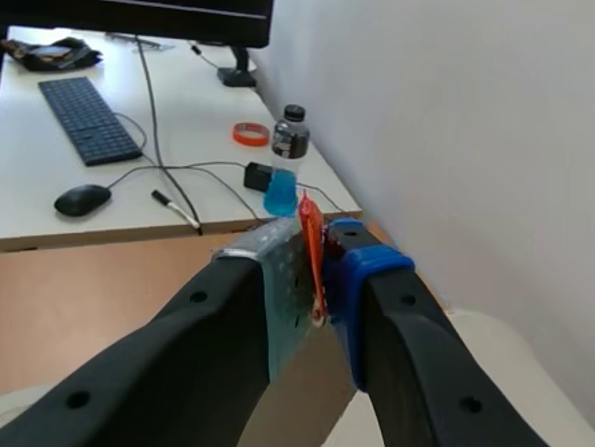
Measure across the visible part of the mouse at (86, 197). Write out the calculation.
Real size: about 9.4 cm
Endpoints: (59, 212), (108, 187)
Size in pixels = sqrt((108 - 59)^2 + (212 - 187)^2) = 55 px
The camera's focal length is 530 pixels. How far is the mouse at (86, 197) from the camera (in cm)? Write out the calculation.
Distance = focal length * real size / size in pixels = 530 * 9.4 / 55 = 90.6 cm
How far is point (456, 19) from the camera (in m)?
0.836
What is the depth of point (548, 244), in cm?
71.6
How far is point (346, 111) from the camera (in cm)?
119.0
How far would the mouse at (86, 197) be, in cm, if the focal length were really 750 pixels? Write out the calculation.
Distance = focal length * real size / size in pixels = 750 * 9.4 / 55 = 128.2 cm
